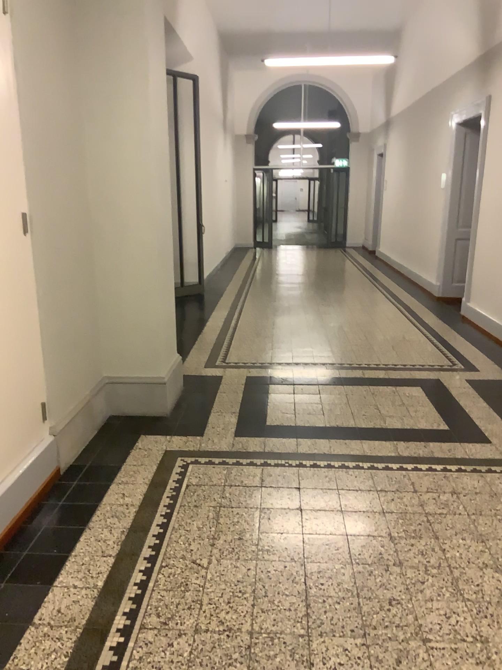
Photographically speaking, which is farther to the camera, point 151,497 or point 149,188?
point 149,188

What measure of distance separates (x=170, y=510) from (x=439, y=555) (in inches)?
49.4

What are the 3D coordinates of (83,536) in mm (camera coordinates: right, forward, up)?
(-750, 2498, -941)

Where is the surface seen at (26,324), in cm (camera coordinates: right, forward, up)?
(-111, 274, 2)

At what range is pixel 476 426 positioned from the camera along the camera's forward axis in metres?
3.68

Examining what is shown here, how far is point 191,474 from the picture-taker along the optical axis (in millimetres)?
3066

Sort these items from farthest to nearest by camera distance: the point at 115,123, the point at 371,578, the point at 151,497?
the point at 115,123, the point at 151,497, the point at 371,578

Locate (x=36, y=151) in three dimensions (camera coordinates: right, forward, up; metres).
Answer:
(-1.05, 2.73, 0.87)

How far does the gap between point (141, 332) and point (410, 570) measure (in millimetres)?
2279

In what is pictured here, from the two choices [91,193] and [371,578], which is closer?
[371,578]

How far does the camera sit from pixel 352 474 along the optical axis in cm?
308

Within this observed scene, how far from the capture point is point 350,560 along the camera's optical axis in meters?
2.35

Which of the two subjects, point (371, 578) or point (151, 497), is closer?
point (371, 578)

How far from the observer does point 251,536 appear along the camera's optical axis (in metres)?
2.51

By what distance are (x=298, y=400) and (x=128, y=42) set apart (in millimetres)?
2642

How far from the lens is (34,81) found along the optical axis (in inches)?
106

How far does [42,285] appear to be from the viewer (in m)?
2.80

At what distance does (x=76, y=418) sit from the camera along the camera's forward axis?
3.31 metres

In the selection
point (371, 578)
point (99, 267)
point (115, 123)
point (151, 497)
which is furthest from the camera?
point (99, 267)

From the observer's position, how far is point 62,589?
2.17 metres

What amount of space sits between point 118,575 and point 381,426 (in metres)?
2.04

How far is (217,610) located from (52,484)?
4.17 ft

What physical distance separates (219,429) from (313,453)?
0.67m
